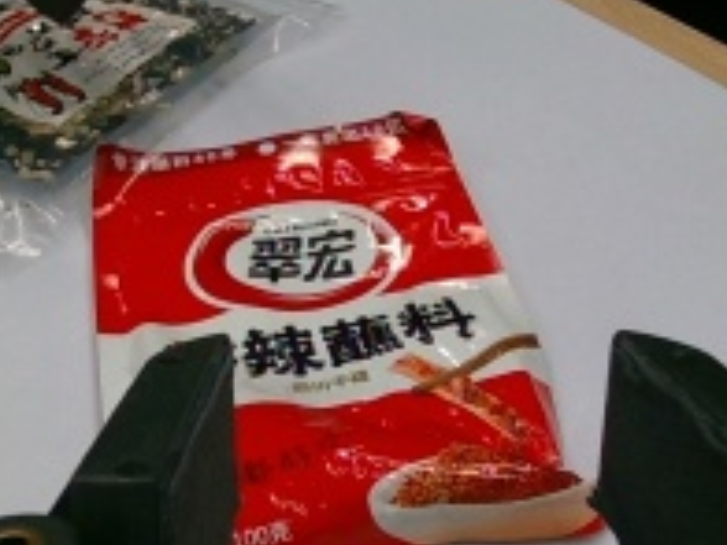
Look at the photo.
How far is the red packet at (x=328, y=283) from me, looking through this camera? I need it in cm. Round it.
31 cm.

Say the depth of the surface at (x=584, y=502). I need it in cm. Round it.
23 cm.

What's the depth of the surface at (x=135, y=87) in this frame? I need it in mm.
409 mm.

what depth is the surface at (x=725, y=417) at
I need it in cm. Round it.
8 cm.

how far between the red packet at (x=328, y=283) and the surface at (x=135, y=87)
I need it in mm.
169 mm.

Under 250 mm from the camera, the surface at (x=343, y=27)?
No.

